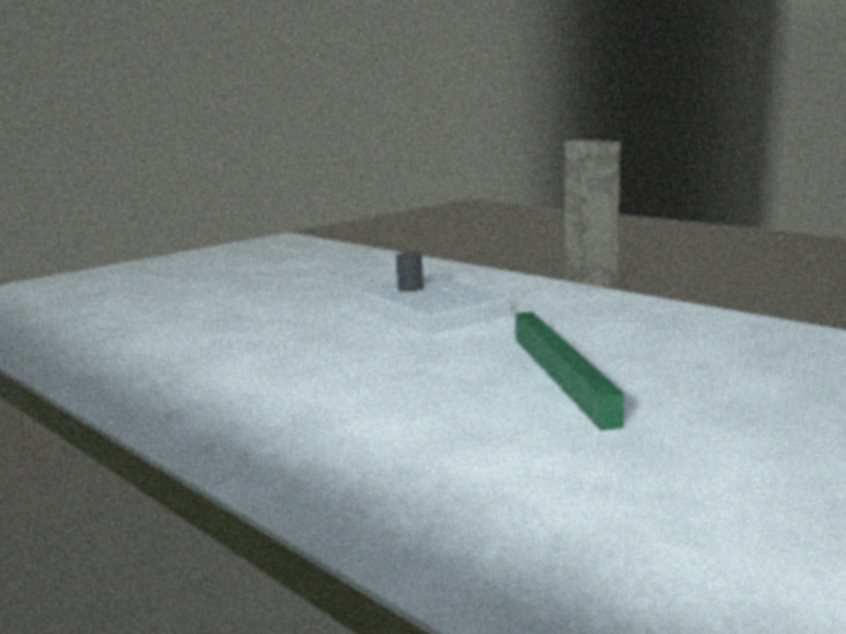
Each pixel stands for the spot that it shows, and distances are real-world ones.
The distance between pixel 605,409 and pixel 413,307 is 29cm.
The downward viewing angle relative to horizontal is 16°.
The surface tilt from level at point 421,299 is 2°.
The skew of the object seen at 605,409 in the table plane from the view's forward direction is 9°.
